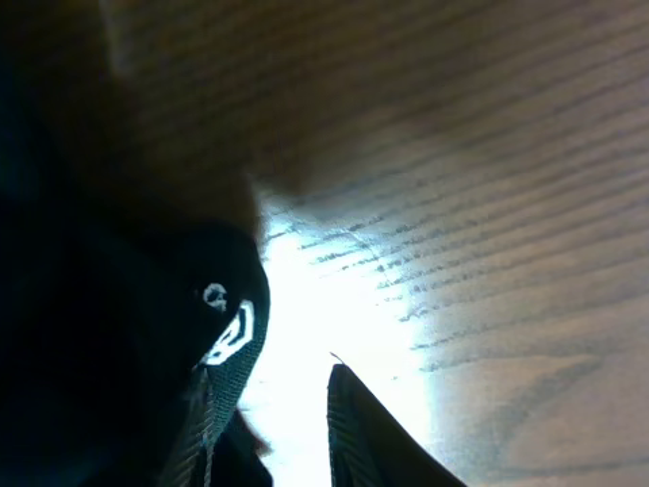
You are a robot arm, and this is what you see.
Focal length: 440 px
Question: how much do we shift the wrist sideways to center the fingers on the garment at (33,325)
(in cm)
Answer: left 5.4

Question: how far do the fingers have to go forward to get to the garment at (33,325)
(in cm) Leave out the unit.
Answer: 1.1

